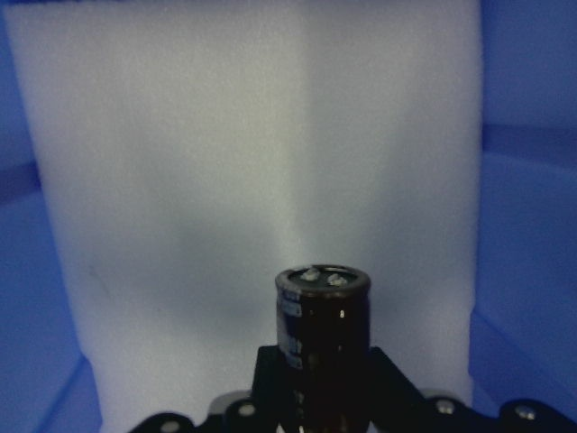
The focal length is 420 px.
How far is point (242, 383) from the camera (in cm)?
20.5
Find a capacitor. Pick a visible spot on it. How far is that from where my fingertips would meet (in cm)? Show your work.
Where the fingertips would meet: at (322, 370), depth ≈ 16.0 cm
Capacitor: at (323, 324), depth ≈ 12.3 cm
Ahead = object depth − fingertip depth = 12.3 − 16.0 = -3.7 cm
Right of the fingertips ≈ -0.2 cm
Down from the fingertips ≈ -2.7 cm
Straight-line distance = √(ahead² + right² + down²) = √((-3.7)² + (-0.2)² + (-2.7)²) = 4.6 cm
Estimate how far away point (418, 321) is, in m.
0.206
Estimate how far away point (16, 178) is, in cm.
15.6
